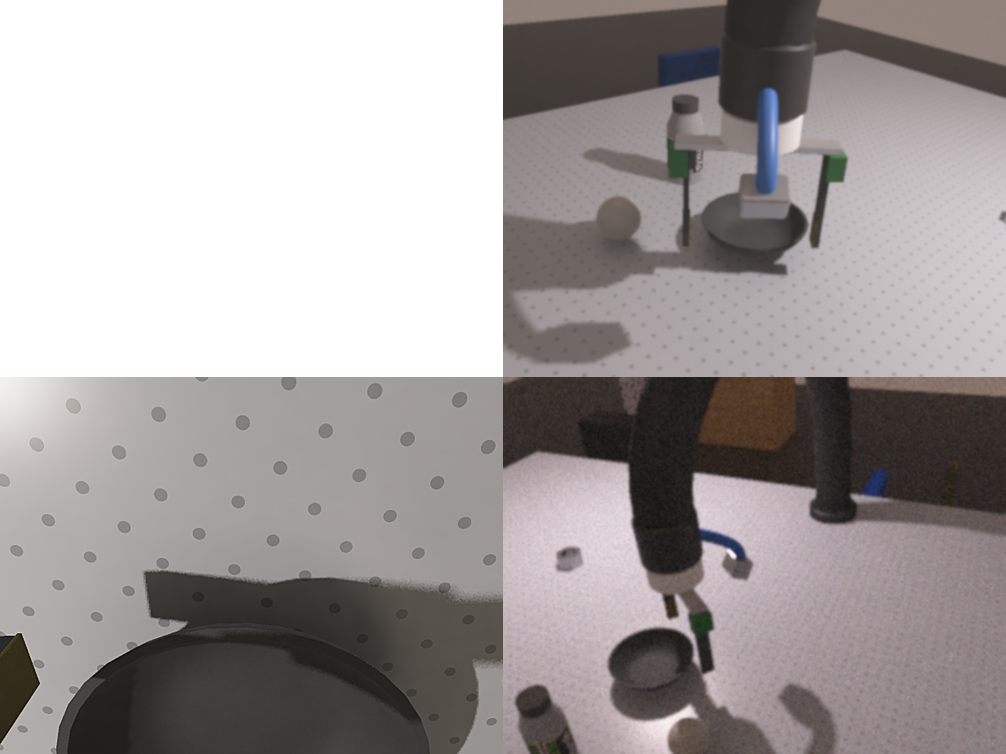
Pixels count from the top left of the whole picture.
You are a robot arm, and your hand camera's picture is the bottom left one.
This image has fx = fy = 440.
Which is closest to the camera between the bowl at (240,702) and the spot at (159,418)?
the spot at (159,418)
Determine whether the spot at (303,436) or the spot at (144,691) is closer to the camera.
the spot at (303,436)
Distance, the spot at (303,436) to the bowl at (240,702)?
about 8.7 centimeters
